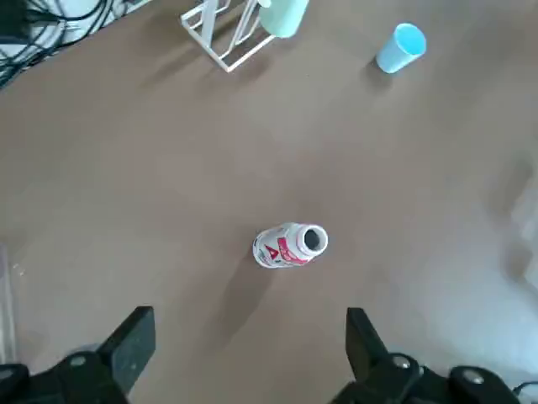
fingertip approach offset of the bottle at pixel [290, 246] - 27 cm
the bottle at pixel [290, 246] left/right from fingers - right 3 cm
